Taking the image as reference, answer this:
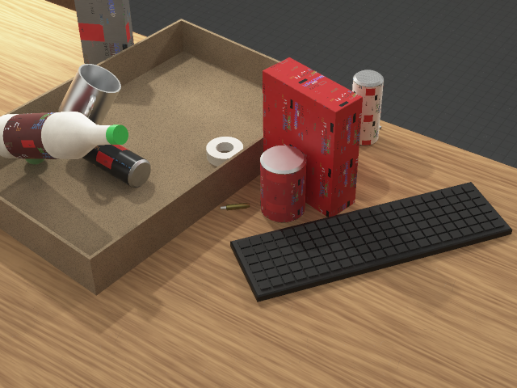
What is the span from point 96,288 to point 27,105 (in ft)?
1.455

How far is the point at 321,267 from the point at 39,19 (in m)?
1.006

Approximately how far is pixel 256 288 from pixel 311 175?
0.756 feet

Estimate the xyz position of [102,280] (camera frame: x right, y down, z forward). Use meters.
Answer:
(-0.235, 0.129, 1.339)

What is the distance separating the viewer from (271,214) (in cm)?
145.5

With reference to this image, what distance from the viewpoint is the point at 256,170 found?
5.082 ft

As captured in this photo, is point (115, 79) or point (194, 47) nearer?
point (115, 79)

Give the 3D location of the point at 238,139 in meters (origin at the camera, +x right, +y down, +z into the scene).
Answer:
(-0.036, -0.100, 1.640)

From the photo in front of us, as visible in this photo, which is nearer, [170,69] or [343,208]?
[343,208]

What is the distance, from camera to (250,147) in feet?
4.931

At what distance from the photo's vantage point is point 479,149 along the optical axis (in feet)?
10.277

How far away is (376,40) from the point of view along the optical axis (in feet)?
12.192

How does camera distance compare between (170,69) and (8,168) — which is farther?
(170,69)

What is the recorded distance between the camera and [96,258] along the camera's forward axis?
1.306 metres

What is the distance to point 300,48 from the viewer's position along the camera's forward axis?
12.067 ft

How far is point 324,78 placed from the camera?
4.618ft

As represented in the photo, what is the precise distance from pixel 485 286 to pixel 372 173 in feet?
1.026

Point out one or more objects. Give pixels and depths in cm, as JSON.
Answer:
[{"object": "can", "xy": [283, 183], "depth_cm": 140.7}]
